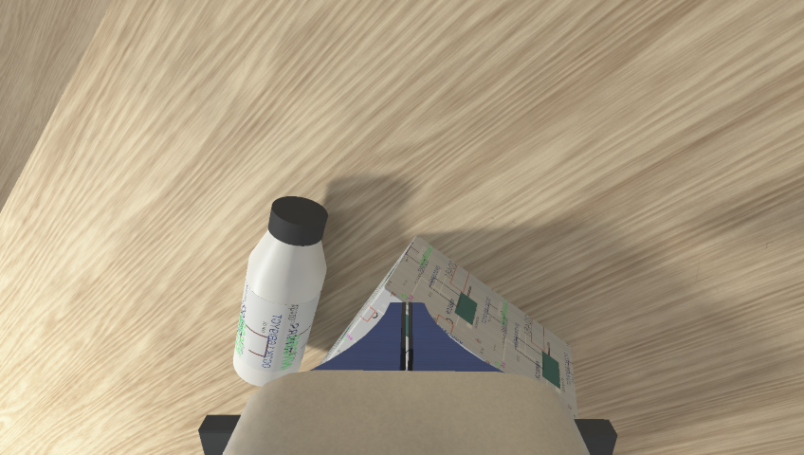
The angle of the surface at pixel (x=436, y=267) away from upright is 0 degrees.
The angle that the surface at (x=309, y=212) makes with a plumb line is 0 degrees.
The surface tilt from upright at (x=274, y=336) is 64 degrees.
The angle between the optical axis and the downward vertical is 29 degrees.
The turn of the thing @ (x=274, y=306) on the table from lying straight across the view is 72 degrees.
